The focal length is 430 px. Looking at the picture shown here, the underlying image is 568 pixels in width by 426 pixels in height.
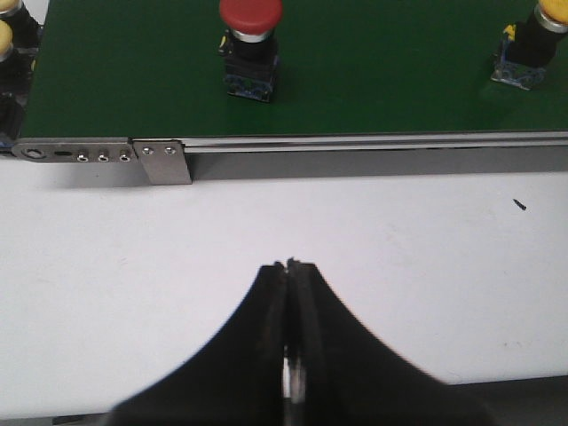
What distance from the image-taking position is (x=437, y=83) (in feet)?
1.11

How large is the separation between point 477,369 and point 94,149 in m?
0.32

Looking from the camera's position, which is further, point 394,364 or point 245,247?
point 245,247

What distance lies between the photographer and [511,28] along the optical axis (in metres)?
0.33

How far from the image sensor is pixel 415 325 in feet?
1.08

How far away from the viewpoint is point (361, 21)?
36.1 cm

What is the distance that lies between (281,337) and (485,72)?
31.9cm

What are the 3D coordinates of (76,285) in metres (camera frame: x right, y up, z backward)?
(-0.156, -0.069, -0.328)

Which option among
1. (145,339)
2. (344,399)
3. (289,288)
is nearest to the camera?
(344,399)

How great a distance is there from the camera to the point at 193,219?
35.6 cm

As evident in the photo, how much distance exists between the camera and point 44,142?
29.6 centimetres

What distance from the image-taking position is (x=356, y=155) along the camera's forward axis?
1.280 ft

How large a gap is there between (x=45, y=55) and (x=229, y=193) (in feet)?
0.56

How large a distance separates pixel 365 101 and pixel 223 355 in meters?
0.28

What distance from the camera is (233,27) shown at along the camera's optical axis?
0.879ft

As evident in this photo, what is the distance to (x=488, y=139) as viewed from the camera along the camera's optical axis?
332 mm

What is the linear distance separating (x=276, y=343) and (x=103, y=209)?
0.31 metres

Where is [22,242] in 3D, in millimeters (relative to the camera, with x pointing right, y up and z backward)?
(-202, -38, -339)

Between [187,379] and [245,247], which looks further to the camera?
[245,247]

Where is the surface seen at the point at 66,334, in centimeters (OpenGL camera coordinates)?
(-15.6, -10.1, -31.3)

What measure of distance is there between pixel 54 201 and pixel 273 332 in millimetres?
325

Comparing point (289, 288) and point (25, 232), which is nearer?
point (289, 288)

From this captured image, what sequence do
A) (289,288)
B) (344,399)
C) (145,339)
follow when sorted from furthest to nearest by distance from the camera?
(145,339) > (289,288) > (344,399)
